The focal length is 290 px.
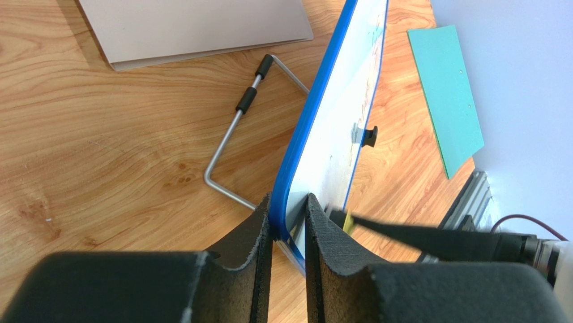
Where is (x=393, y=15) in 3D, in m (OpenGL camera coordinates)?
(0.187, 0.271, -0.524)

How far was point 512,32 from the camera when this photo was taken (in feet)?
2.067

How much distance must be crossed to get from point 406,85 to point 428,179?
176 mm

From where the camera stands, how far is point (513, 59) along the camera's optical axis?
2.121 feet

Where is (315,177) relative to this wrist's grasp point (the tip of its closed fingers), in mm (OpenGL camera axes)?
(14, 12, -1)

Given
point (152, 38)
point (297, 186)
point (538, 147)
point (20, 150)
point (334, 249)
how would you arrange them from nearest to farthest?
point (334, 249), point (297, 186), point (20, 150), point (152, 38), point (538, 147)

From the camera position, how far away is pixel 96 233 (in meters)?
0.185

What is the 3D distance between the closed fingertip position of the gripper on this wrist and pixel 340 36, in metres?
0.089

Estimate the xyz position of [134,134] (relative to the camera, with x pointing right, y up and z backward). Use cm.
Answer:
(-11.3, 2.2, -20.8)

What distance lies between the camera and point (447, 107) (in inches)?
24.69

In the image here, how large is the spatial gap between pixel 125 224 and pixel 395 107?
1.397ft

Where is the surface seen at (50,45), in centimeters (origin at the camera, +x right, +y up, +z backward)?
(-15.2, 7.5, -18.2)

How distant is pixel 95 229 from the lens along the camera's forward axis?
18.5cm

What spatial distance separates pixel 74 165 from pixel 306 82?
0.242 m

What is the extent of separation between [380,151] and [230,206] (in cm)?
26.4

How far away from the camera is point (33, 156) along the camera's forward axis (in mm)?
170

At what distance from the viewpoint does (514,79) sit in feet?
2.161

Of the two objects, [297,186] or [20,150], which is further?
[20,150]

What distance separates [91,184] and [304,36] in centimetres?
26.9

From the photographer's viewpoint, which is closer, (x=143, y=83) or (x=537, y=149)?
(x=143, y=83)

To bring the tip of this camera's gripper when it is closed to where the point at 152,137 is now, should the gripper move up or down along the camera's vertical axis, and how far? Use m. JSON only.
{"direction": "up", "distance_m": 0.039}

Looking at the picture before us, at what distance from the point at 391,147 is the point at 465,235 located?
309mm

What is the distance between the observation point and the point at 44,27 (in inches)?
7.13

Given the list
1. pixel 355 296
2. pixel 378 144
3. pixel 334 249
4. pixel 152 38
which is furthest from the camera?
pixel 378 144

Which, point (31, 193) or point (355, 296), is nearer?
point (355, 296)

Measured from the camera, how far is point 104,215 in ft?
0.623

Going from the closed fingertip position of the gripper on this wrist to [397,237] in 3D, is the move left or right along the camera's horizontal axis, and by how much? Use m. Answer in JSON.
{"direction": "right", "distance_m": 0.073}
